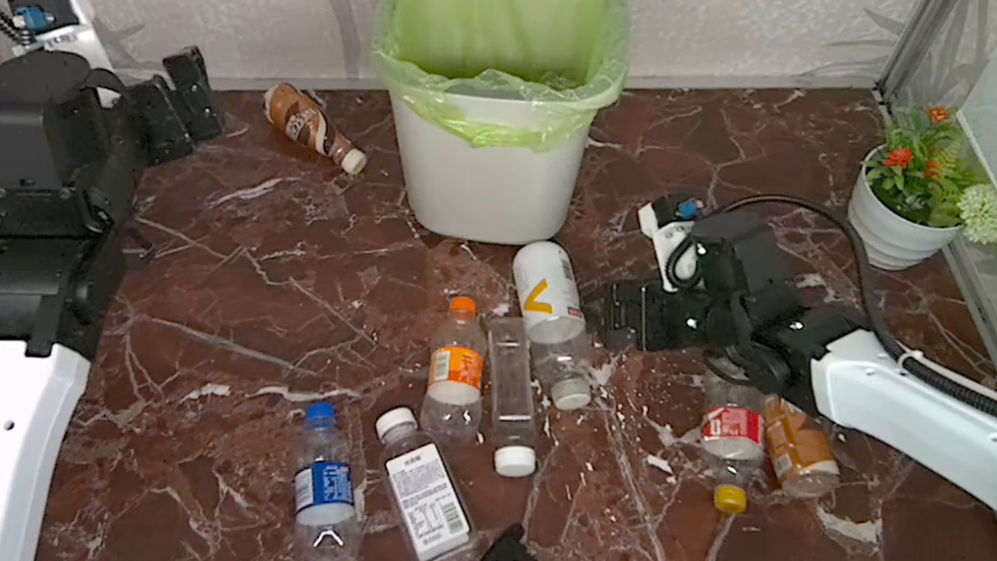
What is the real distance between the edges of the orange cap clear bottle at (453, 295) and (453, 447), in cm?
17.3
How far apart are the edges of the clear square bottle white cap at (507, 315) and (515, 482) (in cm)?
17.5
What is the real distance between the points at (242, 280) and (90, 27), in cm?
51.7
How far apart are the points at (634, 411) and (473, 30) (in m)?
0.49
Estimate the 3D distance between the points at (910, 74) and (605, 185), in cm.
50.3
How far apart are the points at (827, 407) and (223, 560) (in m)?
0.58
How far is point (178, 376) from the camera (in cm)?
95.3
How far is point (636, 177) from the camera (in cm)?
114.5
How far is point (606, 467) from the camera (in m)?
0.88
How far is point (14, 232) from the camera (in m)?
0.48
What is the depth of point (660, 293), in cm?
79.6
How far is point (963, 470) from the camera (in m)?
0.52
